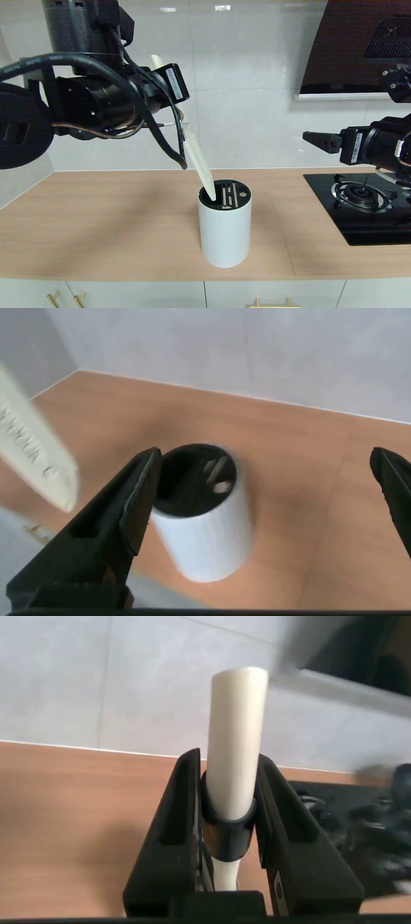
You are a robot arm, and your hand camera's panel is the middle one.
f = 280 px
- Could you tell me whether the holder seen at column 205, row 531 would fit into a gap 26 centimeters wide?
- Yes.
- What is the length of the holder seen at column 205, row 531 at its widest or tallest, whichever is longer? In cm, please.
- I make the holder seen at column 205, row 531 about 24.4 centimeters.
- How much distance separates the camera from the holder seen at column 205, row 531? In cm, please.
- I'd say 39.8 centimeters.
